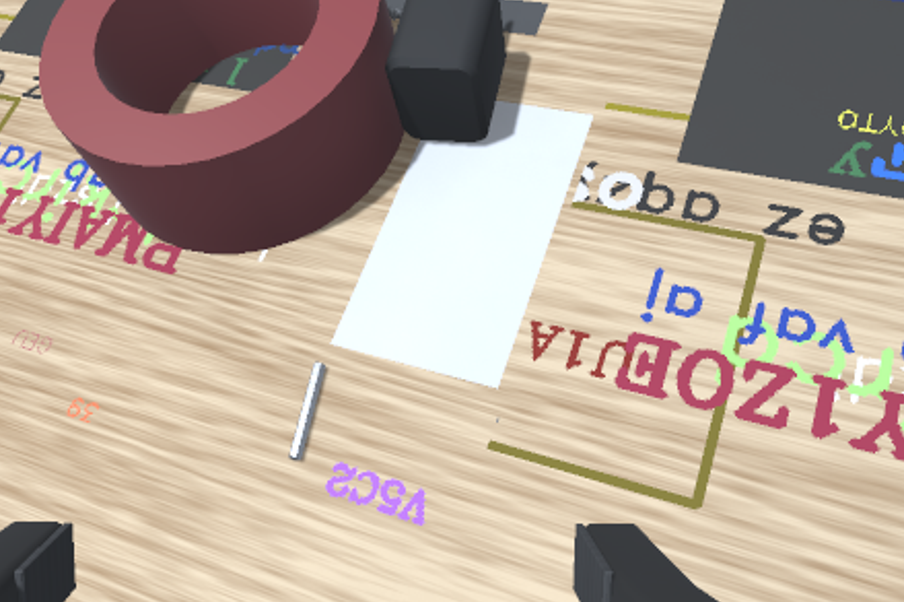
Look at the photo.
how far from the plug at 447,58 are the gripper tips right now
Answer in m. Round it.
0.17m.
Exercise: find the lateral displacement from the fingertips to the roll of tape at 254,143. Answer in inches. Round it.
1in to the left.
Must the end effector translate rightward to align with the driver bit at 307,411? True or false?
False.
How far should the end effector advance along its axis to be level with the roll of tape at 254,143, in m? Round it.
0.11m.
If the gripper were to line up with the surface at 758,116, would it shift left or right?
Right.
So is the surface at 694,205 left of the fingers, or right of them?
Right.
